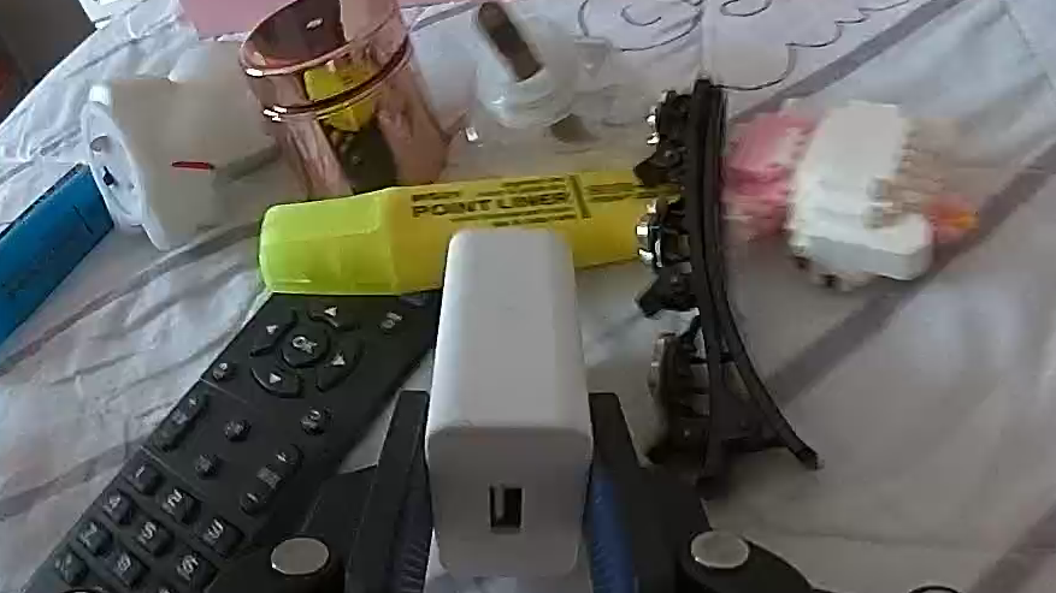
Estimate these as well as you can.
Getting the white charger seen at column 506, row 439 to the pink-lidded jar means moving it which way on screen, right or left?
left
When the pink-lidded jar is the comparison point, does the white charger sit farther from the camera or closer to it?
closer
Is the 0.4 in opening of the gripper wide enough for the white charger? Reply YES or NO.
NO
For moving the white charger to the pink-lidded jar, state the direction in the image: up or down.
up
